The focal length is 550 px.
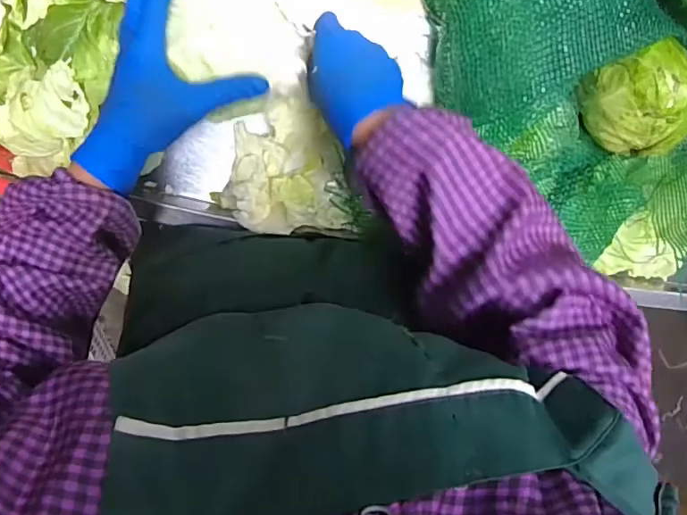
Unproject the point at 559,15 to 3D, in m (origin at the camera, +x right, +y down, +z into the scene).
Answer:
(0.186, -0.186, 0.396)

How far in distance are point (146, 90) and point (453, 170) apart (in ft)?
0.73

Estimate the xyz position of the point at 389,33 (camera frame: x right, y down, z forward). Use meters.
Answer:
(0.048, -0.206, 0.482)

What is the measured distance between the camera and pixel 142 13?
35.5 centimetres

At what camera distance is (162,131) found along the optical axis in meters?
0.36

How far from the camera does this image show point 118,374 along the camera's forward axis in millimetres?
226

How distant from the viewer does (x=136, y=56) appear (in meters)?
0.36

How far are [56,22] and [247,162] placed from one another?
37.1 centimetres

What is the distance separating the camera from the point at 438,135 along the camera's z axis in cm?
36.0

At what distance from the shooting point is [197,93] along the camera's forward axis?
365 millimetres

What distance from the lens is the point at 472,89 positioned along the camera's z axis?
0.45m

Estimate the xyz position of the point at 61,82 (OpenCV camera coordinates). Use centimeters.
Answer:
(-34.7, -21.1, 58.8)

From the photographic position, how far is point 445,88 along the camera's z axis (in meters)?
0.48

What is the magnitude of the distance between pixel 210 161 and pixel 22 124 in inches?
11.94

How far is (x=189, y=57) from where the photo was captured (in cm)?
37.0

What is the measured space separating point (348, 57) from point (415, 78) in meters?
0.11
